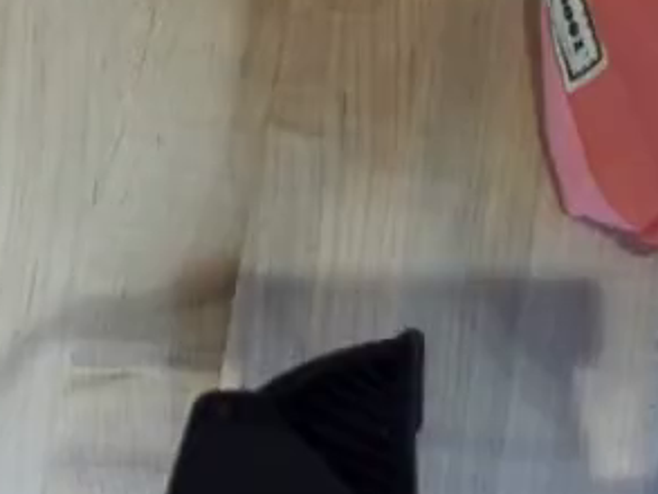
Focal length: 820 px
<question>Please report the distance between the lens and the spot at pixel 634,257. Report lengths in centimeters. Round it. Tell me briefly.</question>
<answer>Somewhere near 26 cm.</answer>
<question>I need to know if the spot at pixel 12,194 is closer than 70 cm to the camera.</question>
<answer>yes</answer>
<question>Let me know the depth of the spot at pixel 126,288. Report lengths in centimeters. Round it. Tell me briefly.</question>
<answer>Close to 26 cm.</answer>
